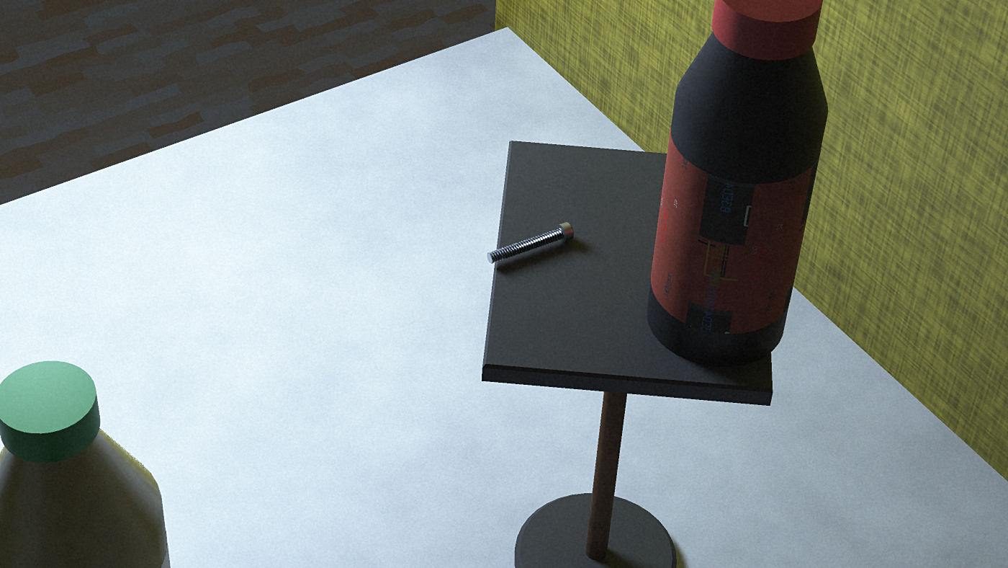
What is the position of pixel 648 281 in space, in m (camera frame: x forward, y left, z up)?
(0.625, -0.048, 0.001)

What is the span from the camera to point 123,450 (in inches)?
23.38

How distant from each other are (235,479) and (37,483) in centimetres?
21.1

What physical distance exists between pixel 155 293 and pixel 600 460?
0.254 metres

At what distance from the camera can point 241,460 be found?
2.558 ft

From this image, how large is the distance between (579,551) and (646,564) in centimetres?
2.7

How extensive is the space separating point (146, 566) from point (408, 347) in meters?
0.258

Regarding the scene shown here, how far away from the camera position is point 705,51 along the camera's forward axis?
54.0 cm

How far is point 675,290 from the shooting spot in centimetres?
58.5

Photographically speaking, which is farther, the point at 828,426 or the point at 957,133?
the point at 828,426

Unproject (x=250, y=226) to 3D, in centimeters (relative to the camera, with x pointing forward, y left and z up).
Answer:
(88.7, 12.0, 2.7)

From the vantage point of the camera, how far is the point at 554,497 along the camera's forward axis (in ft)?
2.533

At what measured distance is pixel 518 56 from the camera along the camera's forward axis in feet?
3.269

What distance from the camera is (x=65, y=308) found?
33.12 inches

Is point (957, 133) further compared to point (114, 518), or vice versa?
point (957, 133)

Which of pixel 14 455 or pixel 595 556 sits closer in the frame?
pixel 14 455

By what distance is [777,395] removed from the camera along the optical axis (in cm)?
82.1
